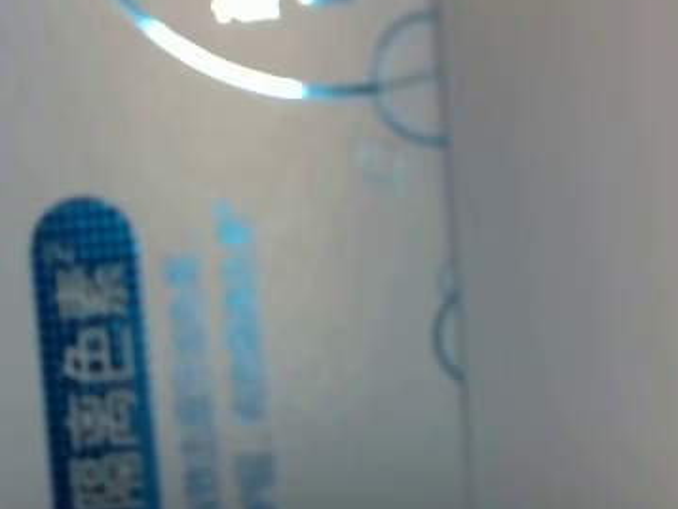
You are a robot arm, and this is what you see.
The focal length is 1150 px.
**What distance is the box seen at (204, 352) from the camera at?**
~81 mm

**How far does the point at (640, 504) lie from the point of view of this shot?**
~174 mm

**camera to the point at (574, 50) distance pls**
~188 mm

